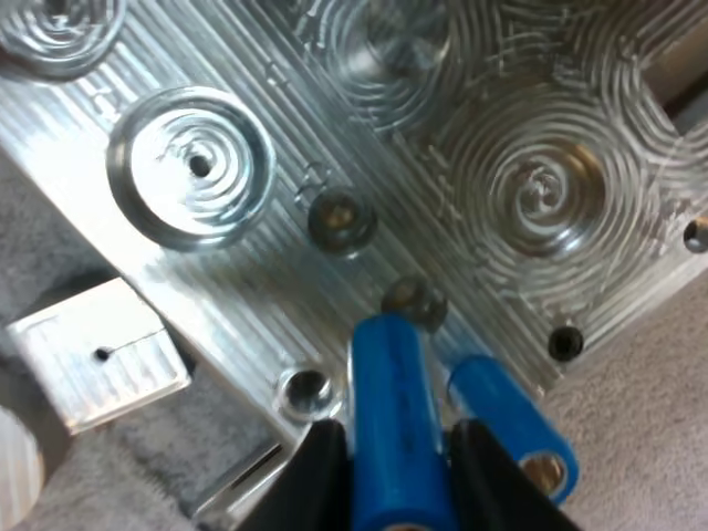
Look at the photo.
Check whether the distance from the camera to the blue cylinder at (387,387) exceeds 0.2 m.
No
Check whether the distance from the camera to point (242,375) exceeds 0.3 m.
No
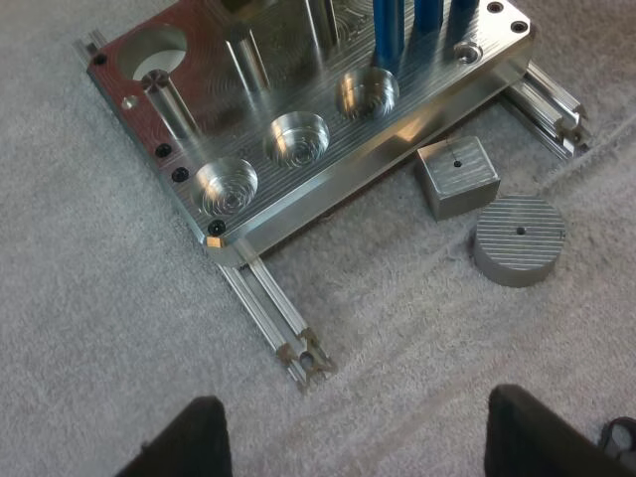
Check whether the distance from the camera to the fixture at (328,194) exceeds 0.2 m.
Yes
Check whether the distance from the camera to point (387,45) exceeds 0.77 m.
No
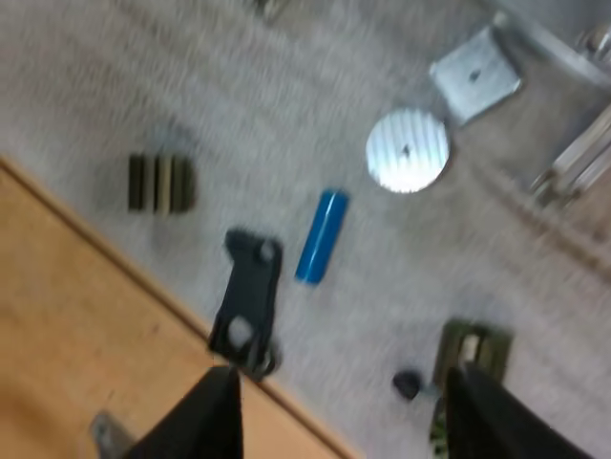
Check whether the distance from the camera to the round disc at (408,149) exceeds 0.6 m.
No
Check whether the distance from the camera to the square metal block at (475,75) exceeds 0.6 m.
No
